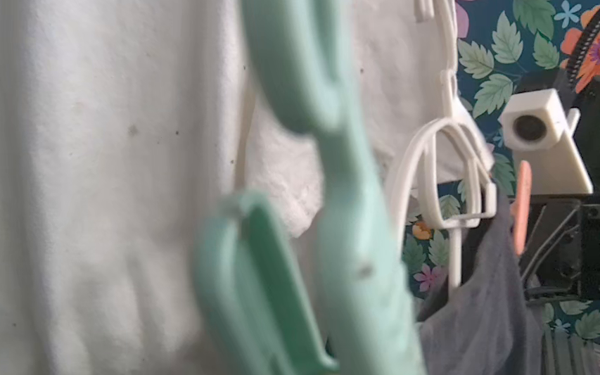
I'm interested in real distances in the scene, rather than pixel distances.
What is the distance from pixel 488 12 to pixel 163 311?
2.063ft

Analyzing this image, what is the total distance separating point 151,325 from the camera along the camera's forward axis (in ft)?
1.202

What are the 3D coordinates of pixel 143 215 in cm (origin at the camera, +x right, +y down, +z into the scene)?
(-10.9, 2.1, 34.9)

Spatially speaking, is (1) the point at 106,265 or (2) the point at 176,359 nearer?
(1) the point at 106,265

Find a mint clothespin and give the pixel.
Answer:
(342, 288)

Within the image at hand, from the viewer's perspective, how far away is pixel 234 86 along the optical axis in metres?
0.303

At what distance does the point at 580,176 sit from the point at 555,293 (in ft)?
0.250

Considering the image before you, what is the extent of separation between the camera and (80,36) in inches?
11.68

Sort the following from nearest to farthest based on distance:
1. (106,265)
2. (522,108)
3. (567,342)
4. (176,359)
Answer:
1. (522,108)
2. (106,265)
3. (176,359)
4. (567,342)

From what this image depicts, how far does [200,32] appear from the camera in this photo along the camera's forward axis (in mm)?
296

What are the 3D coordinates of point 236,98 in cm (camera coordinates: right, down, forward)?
(-3.7, -4.9, 30.5)

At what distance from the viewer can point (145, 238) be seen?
354mm

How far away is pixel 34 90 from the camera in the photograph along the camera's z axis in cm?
29.2

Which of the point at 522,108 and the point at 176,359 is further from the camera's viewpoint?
the point at 176,359

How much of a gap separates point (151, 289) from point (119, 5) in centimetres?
18.0

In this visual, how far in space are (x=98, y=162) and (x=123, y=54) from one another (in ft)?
0.216

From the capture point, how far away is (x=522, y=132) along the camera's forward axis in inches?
11.64

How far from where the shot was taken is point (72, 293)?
0.342 m
